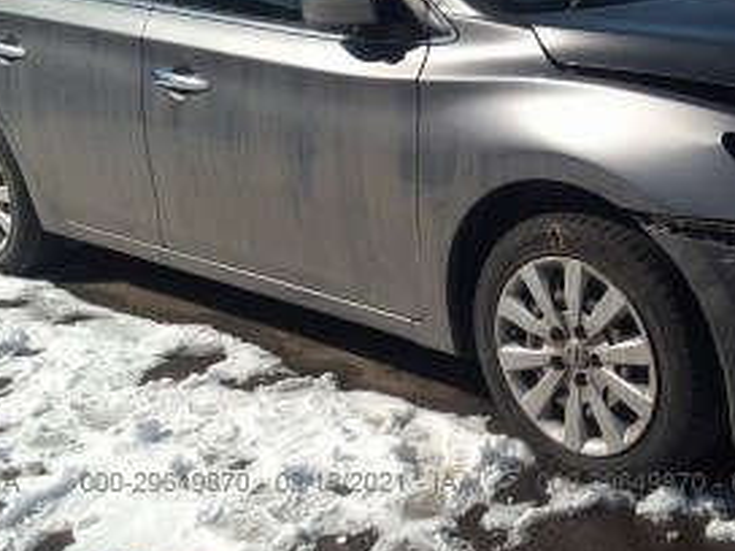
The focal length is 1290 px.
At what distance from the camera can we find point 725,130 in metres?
2.85

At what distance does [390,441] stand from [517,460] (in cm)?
37

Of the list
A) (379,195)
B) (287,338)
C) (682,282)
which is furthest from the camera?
(287,338)

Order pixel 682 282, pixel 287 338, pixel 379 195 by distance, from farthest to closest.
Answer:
pixel 287 338
pixel 379 195
pixel 682 282

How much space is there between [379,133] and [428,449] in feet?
2.87

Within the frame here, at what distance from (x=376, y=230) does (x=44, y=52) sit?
1.73m

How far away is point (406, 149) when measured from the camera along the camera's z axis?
3462mm

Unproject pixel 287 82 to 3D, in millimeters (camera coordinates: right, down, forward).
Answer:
(-230, -562, 3767)

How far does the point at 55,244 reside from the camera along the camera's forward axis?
5239 mm

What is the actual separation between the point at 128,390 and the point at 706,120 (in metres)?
2.12

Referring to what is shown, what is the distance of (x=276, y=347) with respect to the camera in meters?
4.39

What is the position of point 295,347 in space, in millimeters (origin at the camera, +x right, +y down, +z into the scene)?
(-230, 233, 4375)

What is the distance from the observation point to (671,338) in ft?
9.73

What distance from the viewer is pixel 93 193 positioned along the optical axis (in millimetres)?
4655

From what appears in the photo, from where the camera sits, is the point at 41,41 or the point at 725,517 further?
the point at 41,41

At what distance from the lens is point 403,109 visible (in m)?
3.46

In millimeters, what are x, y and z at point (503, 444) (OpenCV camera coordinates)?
(373, 456, 3539)

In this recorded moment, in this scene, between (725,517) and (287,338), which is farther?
(287,338)

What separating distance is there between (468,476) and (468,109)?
0.95 m

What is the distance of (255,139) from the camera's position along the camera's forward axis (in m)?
3.89

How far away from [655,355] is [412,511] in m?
0.75

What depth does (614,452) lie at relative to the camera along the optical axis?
10.5 feet

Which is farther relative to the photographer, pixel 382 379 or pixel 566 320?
pixel 382 379
